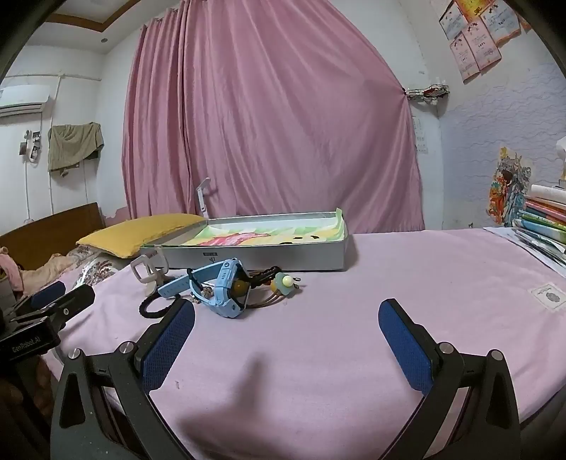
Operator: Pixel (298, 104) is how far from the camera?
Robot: 1.22 m
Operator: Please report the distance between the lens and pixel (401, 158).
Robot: 1.20 m
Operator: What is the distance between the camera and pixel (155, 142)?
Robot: 1.51 m
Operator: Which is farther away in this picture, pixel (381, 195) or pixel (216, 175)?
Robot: pixel (216, 175)
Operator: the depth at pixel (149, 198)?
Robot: 1.70 m
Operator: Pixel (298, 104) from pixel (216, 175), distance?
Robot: 0.79 m
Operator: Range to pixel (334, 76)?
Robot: 1.11 m
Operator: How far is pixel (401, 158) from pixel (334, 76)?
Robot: 0.70 m
